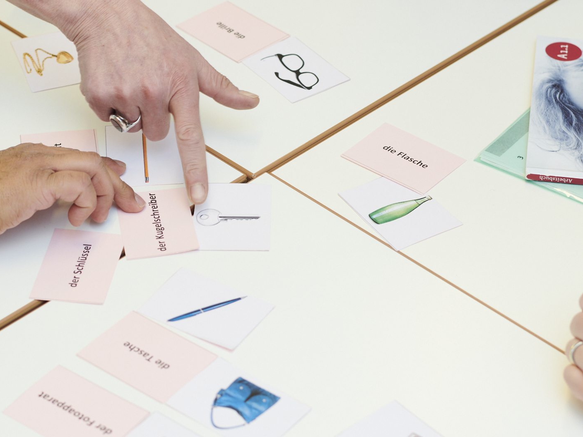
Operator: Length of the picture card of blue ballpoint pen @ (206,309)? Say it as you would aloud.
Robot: Seven centimetres
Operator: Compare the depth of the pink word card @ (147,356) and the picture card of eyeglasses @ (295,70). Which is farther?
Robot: The picture card of eyeglasses
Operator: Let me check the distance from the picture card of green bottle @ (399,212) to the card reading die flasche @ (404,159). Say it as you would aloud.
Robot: Six centimetres
